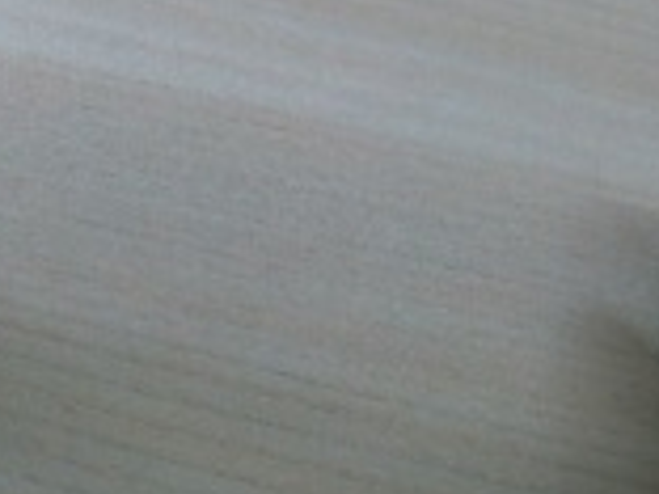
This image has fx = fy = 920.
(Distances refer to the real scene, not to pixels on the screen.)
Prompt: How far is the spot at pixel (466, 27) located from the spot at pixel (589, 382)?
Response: I'd say 6.0 cm.

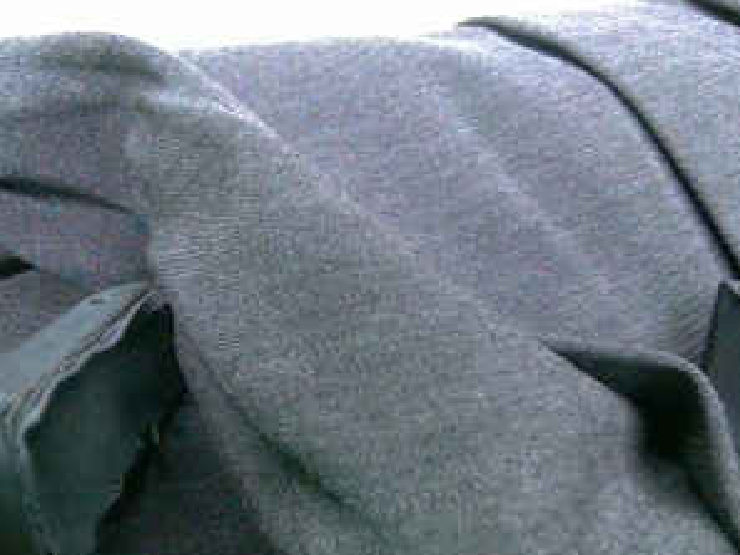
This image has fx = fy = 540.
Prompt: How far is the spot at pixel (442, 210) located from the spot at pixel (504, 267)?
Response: I'd say 1.7 cm.

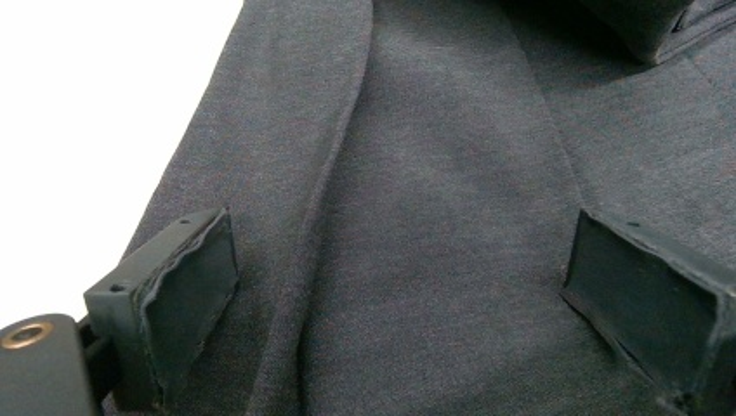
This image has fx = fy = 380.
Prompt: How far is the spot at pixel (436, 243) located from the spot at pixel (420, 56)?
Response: I'd say 9.0 cm.

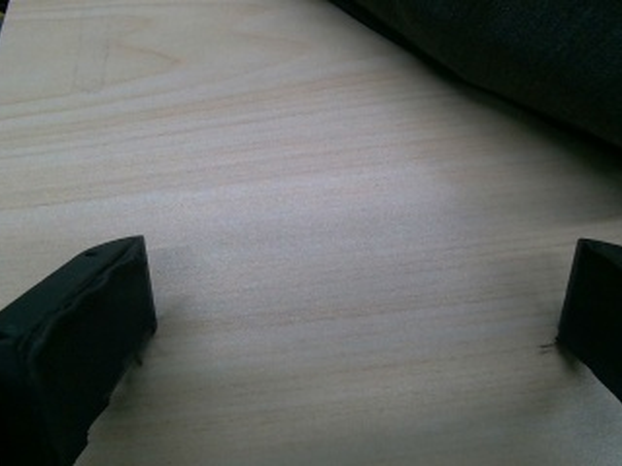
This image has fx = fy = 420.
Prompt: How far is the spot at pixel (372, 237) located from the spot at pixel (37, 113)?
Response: I'd say 11.3 cm.

